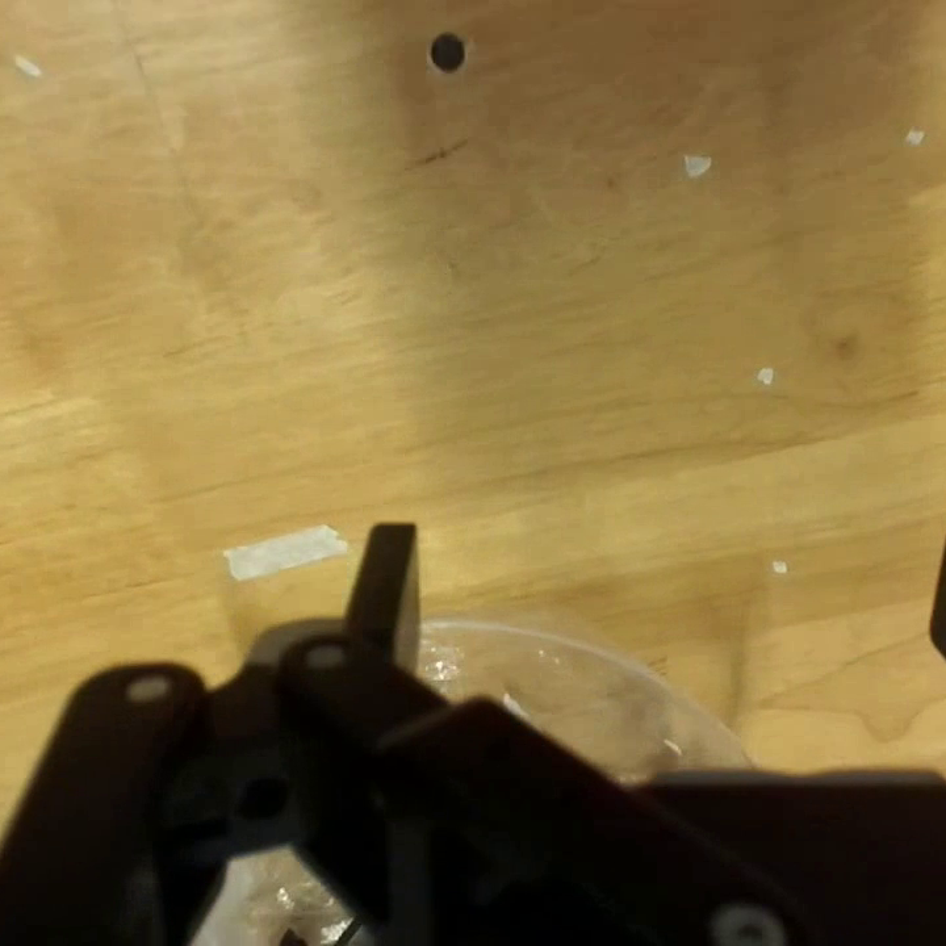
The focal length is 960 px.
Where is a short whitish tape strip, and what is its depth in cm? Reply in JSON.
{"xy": [283, 553], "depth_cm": 33.6}
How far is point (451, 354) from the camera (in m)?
0.304
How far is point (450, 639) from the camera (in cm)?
35.8
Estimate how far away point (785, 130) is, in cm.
27.7
